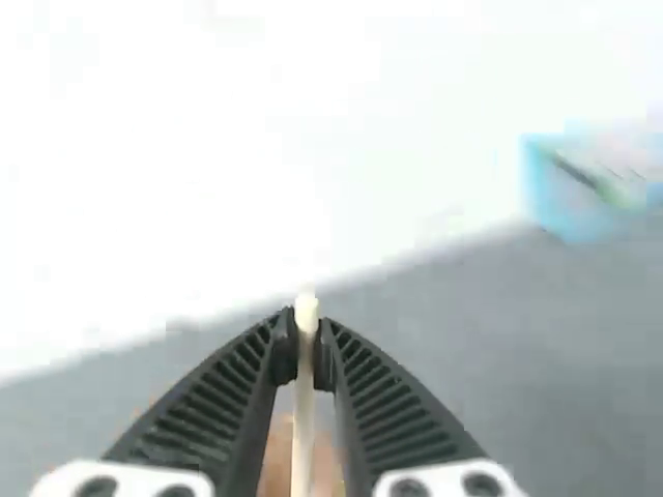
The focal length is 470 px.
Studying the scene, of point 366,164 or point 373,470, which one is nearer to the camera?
point 373,470

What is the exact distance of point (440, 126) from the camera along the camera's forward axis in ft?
1.612

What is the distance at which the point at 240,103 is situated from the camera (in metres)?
0.434

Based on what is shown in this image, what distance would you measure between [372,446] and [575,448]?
1.197 feet

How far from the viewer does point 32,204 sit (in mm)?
461

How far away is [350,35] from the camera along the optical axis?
0.413 m

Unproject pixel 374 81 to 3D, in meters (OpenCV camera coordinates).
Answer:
(0.045, -0.152, 0.445)

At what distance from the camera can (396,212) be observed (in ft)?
1.807

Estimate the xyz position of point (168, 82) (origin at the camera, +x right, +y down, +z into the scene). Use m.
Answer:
(-0.137, -0.139, 0.411)

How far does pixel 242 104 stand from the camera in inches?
17.12

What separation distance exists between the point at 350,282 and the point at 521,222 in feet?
0.710

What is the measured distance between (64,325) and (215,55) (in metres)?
0.380

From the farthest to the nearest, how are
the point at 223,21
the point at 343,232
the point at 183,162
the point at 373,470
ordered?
the point at 343,232 → the point at 183,162 → the point at 223,21 → the point at 373,470

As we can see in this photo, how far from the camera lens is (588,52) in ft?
1.553

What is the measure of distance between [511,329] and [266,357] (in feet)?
1.336

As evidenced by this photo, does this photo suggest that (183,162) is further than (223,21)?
Yes

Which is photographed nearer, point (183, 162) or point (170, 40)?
point (170, 40)

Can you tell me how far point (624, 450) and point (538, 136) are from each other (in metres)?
0.324

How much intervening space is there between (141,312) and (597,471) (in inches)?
19.38

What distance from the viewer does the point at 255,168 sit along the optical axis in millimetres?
480

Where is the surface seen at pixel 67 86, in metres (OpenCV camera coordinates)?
(-0.219, -0.132, 0.399)

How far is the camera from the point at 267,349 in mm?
113

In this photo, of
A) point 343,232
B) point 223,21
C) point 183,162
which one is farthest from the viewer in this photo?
point 343,232
